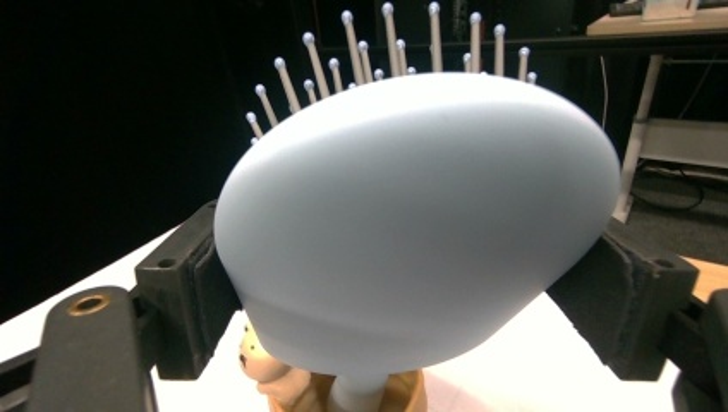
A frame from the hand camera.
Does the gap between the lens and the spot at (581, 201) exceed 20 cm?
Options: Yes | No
No
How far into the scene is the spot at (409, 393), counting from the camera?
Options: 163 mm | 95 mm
163 mm
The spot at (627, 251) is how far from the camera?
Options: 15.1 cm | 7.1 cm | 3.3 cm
7.1 cm
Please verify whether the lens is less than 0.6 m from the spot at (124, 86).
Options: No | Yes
No
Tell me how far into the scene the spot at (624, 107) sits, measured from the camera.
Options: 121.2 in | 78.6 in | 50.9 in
50.9 in
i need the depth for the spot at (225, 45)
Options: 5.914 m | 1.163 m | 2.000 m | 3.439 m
1.163 m
